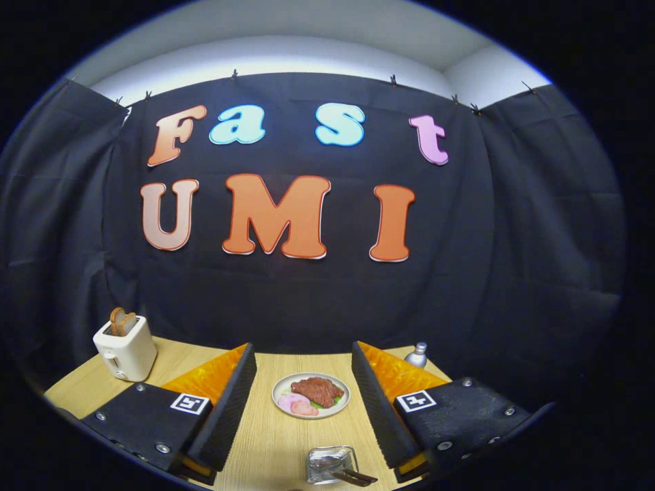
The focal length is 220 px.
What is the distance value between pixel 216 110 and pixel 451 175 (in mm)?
1076

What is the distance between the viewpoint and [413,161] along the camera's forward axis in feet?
2.623

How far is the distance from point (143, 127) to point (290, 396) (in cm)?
146.6

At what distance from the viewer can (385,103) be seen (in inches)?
30.89

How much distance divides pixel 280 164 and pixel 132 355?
863 mm

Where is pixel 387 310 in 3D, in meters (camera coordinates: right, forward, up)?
(0.251, 0.855, -0.300)

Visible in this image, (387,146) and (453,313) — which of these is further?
(453,313)

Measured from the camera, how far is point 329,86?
772 millimetres

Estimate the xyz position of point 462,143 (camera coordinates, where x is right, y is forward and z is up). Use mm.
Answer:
(654, 808, 553)

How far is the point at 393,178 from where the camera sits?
799 millimetres

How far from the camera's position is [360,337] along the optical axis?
33.76 inches

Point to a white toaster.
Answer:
(125, 351)

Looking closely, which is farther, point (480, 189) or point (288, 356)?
point (480, 189)

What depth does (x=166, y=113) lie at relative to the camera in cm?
70.5

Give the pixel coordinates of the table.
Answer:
[271, 443]

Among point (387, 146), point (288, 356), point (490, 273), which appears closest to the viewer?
point (288, 356)

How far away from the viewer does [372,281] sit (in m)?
0.833

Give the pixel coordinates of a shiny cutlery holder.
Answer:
(328,463)

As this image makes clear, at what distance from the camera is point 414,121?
2.604 feet

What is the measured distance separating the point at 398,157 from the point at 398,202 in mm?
215

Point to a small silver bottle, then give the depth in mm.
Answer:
(419, 354), 481 mm

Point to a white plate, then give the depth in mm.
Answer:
[277, 391], 472 mm
